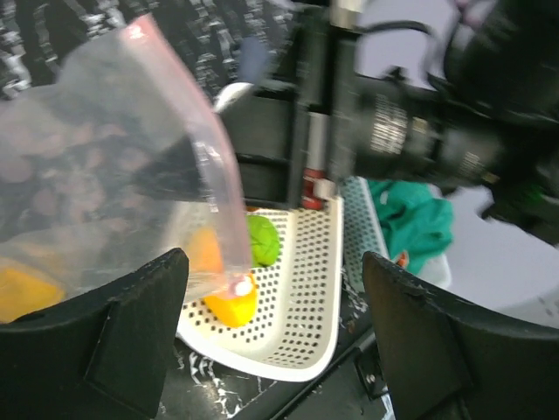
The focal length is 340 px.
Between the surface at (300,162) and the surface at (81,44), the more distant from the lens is the surface at (81,44).
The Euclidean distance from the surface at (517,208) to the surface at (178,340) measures 0.333 m.
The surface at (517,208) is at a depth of 0.197 m.
